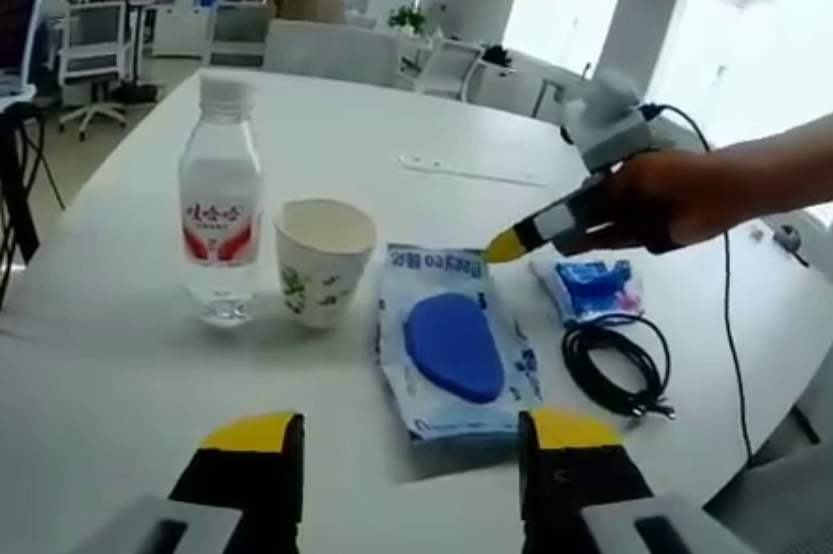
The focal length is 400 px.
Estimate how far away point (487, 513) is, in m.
0.196
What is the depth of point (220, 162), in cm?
20.3
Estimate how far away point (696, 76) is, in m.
2.180
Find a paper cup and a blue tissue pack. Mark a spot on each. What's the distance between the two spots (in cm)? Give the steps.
Paper cup: pixel (322, 235), depth ≈ 28.8 cm
Blue tissue pack: pixel (457, 359), depth ≈ 28.8 cm
Difference in the image plane ≈ 13.7 cm
Depth difference = 28.8 - 28.8 = 0.0 cm
Straight-line distance = √(difference in the image plane² + depth difference²) = √(13.7² + 0.0²) = 13.7 cm
